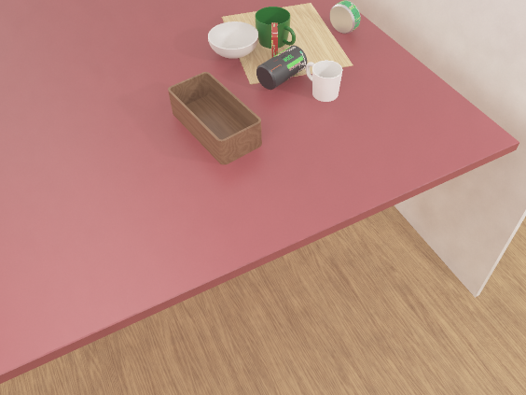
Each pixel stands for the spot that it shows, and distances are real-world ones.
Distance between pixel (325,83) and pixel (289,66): 109 mm
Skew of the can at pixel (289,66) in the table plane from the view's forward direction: 46 degrees
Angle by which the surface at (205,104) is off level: 0 degrees
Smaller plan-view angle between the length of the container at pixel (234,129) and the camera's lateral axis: 54 degrees
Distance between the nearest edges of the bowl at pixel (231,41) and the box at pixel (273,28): 34 mm
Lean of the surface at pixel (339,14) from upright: 0 degrees
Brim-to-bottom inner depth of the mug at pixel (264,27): 70 mm
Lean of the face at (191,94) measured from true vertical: 0 degrees
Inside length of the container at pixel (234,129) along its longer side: 213 mm
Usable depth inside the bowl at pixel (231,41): 49 mm
